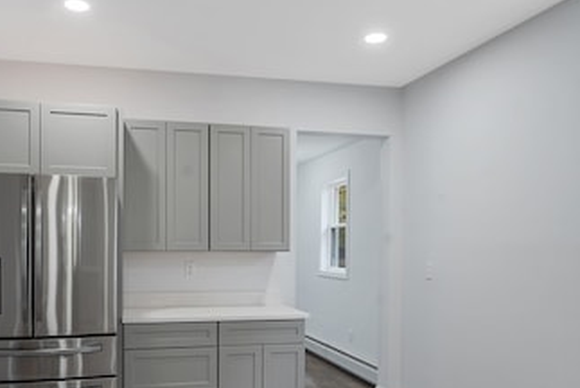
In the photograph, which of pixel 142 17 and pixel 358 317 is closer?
pixel 142 17

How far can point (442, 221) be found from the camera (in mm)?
3895

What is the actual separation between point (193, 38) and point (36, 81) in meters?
1.25

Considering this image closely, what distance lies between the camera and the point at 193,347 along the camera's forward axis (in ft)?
10.3

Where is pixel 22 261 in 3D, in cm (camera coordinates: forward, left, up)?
(262, 145, -36)

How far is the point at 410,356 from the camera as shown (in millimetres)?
4149

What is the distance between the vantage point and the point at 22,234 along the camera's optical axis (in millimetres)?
2633

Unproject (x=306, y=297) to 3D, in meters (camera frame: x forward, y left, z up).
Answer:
(6.63, -0.18, -1.36)

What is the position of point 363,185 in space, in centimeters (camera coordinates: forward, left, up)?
(519, -69, 6)

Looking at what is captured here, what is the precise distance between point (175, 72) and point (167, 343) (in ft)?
6.63

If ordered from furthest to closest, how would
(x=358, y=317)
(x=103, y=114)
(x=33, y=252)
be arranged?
(x=358, y=317) → (x=103, y=114) → (x=33, y=252)

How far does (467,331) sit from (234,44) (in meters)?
2.45

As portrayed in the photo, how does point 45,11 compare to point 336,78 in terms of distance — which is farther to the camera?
point 336,78

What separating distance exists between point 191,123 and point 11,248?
1479 millimetres

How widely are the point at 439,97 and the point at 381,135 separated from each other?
0.58 meters

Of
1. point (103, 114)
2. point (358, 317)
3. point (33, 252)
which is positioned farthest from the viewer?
point (358, 317)

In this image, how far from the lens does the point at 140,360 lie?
9.97 ft

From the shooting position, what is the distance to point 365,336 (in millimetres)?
5054

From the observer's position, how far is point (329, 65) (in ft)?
12.7

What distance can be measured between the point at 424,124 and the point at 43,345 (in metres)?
3.15

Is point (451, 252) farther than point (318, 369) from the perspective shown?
No

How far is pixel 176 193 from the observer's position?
3.49 meters

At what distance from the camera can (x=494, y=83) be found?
3500mm
